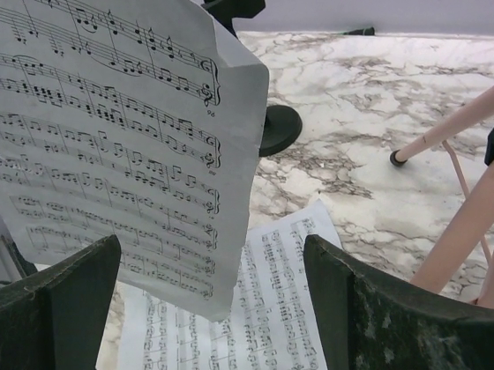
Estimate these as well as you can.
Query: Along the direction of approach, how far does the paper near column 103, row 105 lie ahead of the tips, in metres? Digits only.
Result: 0.079
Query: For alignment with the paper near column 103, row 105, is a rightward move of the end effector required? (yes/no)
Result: no
